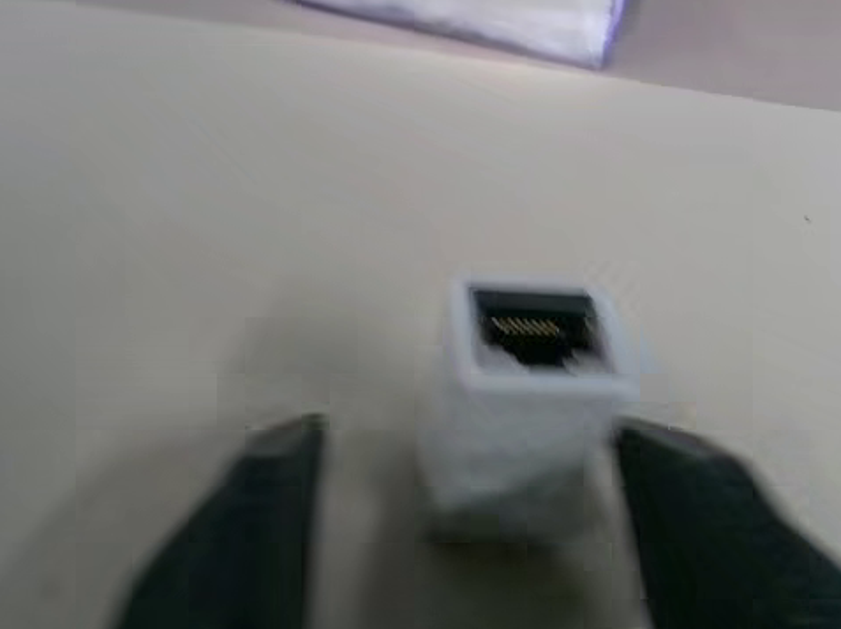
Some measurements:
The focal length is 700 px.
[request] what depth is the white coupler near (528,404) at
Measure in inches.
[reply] Roughly 3.4 inches from the viewpoint.
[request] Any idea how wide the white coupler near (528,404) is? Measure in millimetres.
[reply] Roughly 24 millimetres.
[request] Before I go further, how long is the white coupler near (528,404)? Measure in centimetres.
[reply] Best guess, 3.5 centimetres.
